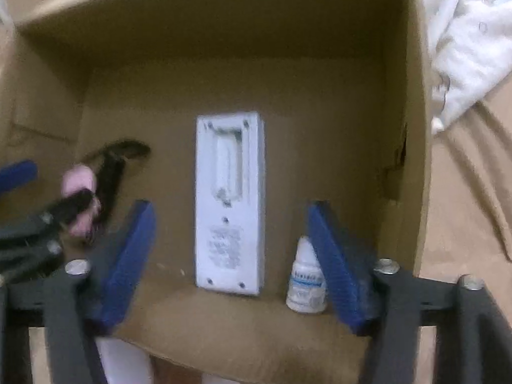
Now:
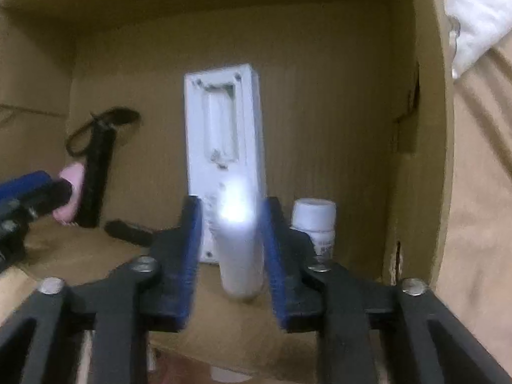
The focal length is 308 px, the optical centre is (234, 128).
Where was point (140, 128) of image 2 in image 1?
[150, 161]
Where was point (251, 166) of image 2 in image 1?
[253, 204]
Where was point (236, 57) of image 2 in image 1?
[245, 103]
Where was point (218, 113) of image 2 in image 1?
[226, 155]
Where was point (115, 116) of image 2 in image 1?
[126, 148]
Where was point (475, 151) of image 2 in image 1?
[456, 196]
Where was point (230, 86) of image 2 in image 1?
[238, 131]
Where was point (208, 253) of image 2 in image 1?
[208, 280]
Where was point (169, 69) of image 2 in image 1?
[180, 108]
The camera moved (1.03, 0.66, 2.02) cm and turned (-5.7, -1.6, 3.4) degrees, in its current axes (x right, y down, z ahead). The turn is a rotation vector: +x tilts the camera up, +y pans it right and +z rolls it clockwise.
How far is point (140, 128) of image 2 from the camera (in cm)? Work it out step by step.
Match in image 1: (150, 161)
Lens distortion: small
Without the rotation = (150, 161) rotated by (5.7, 1.6, -3.4) degrees = (161, 135)
Disparity in x = 161 - 140 = 21 px
Pixels from centre = 161 - 234 = -73 px
Depth = (focal length * move right - pixels from centre * move ahead) / disparity = (308 * 1.03 - (-73) * 2.02) / 21 = (317.24 - (-147.46)) / 21 = 464.7 / 21 = 22.1 cm
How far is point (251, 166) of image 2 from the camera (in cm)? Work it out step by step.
Match in image 1: (253, 204)
Lens distortion: small
Without the rotation = (253, 204) rotated by (5.7, 1.6, -3.4) degrees = (265, 171)
Disparity in x = 265 - 251 = 14 px
Pixels from centre = 265 - 234 = 31 px
Depth = (focal length * move right - pixels from centre * move ahead) / disparity = (308 * 1.03 - 31 * 2.02) / 14 = (317.24 - 62.62) / 14 = 254.62 / 14 = 18.2 cm
